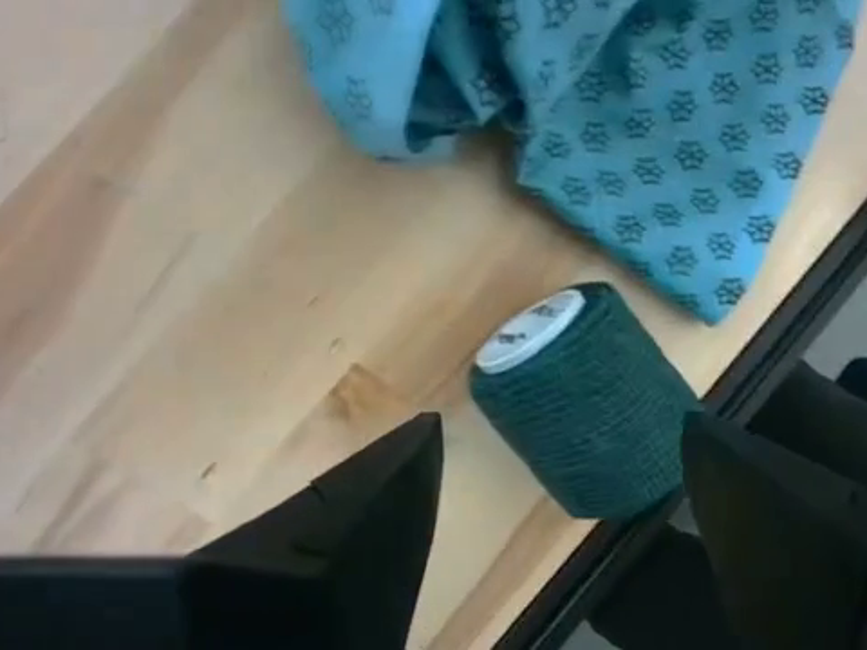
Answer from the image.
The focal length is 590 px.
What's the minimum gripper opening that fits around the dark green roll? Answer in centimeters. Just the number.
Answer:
4.7
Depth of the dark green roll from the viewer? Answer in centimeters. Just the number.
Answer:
14.3
